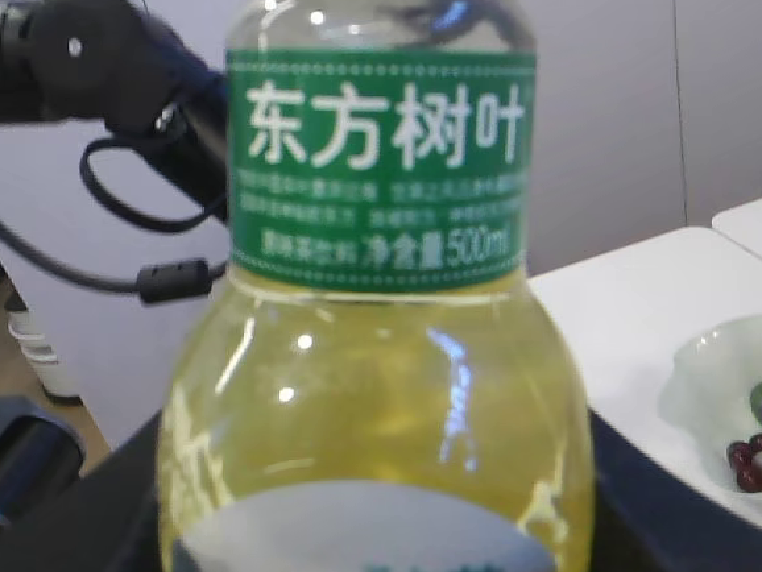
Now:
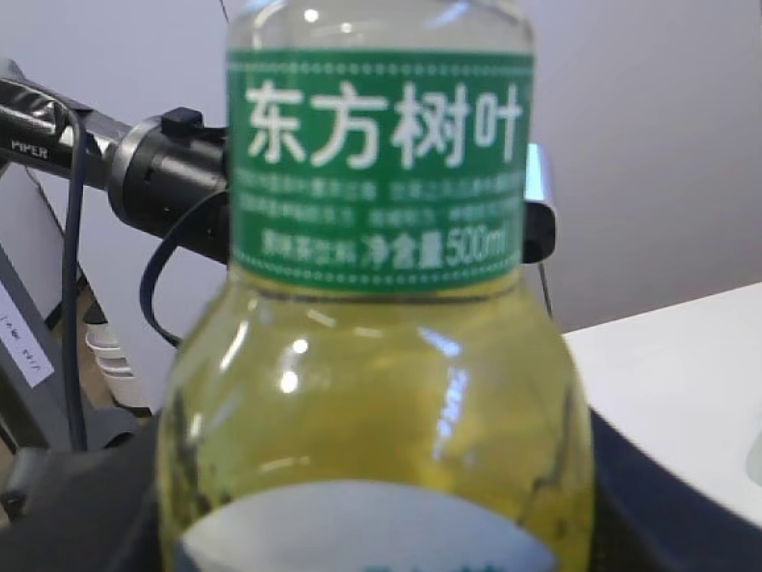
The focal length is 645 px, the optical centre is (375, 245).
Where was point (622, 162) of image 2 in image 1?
[542, 122]
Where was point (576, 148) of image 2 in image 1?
hidden
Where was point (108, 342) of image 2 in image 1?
[32, 330]
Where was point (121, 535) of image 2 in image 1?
on the gripper
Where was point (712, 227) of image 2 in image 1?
[628, 182]
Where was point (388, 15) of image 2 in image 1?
moved
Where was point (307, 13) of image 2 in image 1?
moved
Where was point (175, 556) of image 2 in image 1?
on the gripper
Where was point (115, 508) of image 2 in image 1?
on the gripper
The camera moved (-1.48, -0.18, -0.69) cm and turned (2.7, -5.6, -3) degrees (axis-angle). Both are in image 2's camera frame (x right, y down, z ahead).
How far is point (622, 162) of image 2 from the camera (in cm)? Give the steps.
Same point in image 1: (542, 122)
Lens distortion: small
With the camera's turn undone = (542, 122) rotated by (-2.7, 5.6, 3) degrees = (615, 161)
Shift in x = 615 - 622 = -7 px, too small to triangulate
Depth ≈ 116.2 cm
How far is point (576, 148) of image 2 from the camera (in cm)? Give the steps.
Same point in image 1: hidden, so can't triangulate
Depth ≈ 114.3 cm
